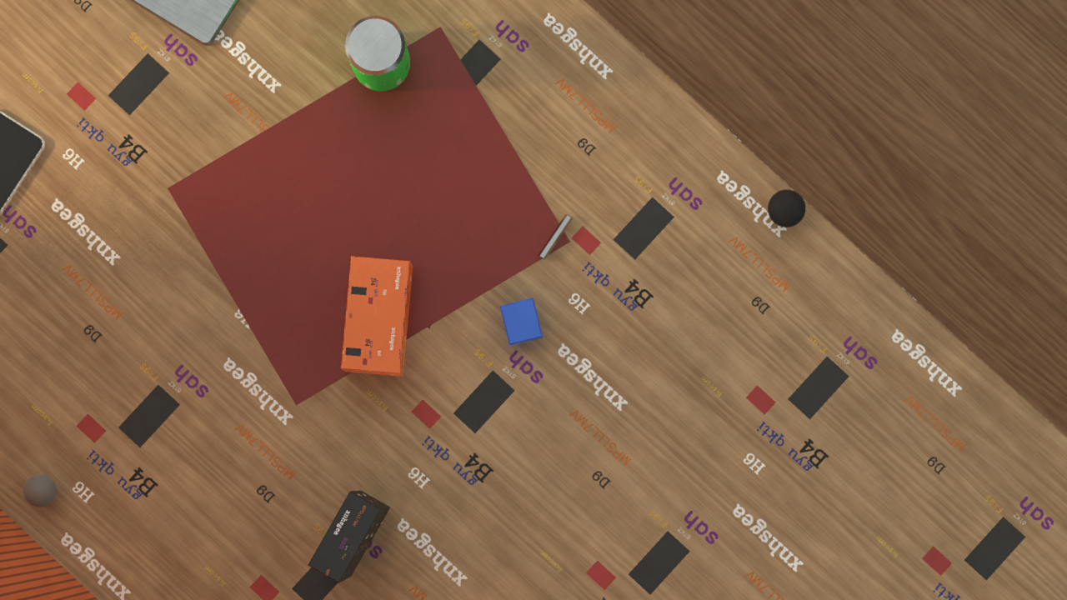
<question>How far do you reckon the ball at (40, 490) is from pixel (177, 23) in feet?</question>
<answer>1.8</answer>
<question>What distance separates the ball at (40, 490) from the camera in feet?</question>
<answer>9.2</answer>
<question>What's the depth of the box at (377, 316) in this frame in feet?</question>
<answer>9.2</answer>
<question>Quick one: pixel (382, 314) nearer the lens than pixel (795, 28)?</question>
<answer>yes</answer>
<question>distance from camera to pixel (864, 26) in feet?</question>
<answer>11.8</answer>
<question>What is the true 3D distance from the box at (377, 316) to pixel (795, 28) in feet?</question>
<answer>3.5</answer>
